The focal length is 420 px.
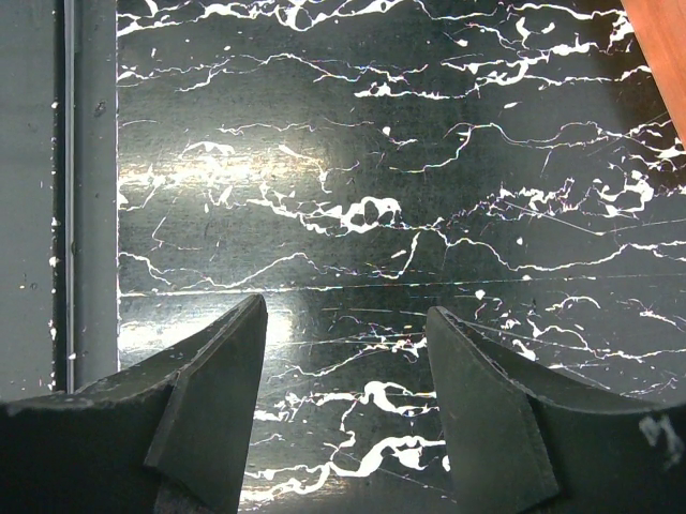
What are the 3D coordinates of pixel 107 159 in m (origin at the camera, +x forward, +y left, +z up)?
(0.300, 0.173, 0.074)

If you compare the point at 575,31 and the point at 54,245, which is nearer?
the point at 54,245

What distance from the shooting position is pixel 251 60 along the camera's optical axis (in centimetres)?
30.7

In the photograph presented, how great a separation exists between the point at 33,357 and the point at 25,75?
201 mm

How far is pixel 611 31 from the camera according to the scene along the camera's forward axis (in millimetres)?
317

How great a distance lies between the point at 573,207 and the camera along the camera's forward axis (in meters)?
0.306

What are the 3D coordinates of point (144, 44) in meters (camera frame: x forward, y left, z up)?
(0.306, 0.150, 0.160)

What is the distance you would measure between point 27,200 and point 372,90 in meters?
0.259

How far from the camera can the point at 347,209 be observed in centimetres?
30.1

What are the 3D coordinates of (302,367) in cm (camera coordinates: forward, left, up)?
(29.2, 3.1, -7.4)

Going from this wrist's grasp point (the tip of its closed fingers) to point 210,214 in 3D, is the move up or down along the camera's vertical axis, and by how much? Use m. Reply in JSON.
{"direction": "up", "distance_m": 0.053}

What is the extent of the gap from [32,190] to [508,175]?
341mm

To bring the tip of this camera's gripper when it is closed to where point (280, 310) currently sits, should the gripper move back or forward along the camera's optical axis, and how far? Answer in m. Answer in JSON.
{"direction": "forward", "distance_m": 0.145}

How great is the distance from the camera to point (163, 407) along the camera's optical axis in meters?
0.070

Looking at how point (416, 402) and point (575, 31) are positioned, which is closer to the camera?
point (416, 402)

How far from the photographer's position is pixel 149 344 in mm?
290

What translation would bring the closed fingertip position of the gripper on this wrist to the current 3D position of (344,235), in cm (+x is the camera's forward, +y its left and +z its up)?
(15.0, 0.0, 3.8)

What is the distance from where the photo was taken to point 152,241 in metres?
0.295

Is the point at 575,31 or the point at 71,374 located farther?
the point at 575,31

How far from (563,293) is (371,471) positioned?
0.185 m

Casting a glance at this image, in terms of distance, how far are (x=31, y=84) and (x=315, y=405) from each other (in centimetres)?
30.7

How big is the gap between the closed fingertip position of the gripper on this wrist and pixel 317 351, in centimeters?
15.1

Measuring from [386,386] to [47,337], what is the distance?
237 millimetres

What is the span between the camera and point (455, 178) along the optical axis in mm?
305

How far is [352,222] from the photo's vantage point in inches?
11.83
